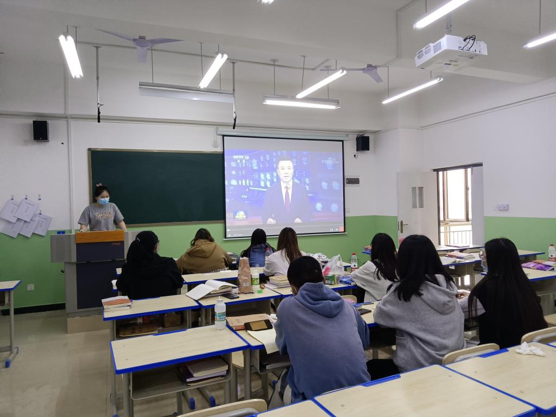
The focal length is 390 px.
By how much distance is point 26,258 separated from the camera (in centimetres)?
586

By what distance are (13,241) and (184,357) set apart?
16.5ft

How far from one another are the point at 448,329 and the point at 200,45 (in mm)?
4698

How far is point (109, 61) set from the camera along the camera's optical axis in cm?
582

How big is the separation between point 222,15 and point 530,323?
3.77 m

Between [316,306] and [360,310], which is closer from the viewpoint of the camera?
[316,306]

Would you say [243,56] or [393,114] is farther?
[393,114]

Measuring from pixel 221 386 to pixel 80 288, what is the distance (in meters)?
2.70

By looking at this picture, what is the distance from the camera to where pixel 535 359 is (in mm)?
1981

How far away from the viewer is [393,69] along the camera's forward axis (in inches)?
257

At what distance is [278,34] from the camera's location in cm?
424

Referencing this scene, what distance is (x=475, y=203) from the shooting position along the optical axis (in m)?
7.01

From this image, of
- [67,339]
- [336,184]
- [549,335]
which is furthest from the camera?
[336,184]

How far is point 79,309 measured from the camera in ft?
16.5

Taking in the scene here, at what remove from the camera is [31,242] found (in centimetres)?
588

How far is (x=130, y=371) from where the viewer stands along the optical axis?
6.34ft

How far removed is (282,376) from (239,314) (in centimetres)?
131

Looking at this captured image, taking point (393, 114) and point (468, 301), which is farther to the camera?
point (393, 114)

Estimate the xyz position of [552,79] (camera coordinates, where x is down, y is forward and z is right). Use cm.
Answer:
(-185, 561, 392)

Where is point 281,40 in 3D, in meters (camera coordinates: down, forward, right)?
(-1.82, 4.25, 0.04)

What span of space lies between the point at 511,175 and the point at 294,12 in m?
4.32

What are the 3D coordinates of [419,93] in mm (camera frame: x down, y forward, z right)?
(-2314, 7867, 2847)

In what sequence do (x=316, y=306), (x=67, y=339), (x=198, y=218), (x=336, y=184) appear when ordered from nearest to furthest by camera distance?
1. (x=316, y=306)
2. (x=67, y=339)
3. (x=198, y=218)
4. (x=336, y=184)
